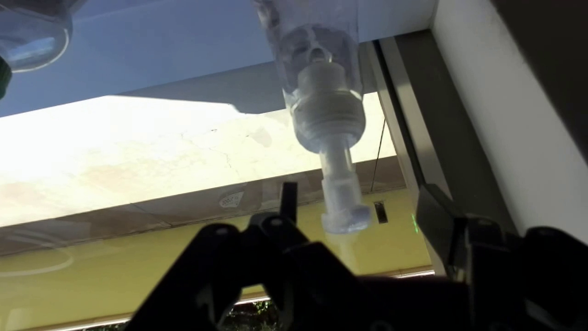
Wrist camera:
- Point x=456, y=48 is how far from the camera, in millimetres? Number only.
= 264
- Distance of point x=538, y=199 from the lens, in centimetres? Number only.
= 19.5
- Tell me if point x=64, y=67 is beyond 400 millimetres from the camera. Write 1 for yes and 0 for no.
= 0
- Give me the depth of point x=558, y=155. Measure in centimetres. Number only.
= 16.9
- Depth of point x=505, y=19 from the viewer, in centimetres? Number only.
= 19.5
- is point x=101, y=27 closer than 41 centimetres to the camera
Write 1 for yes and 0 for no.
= 1
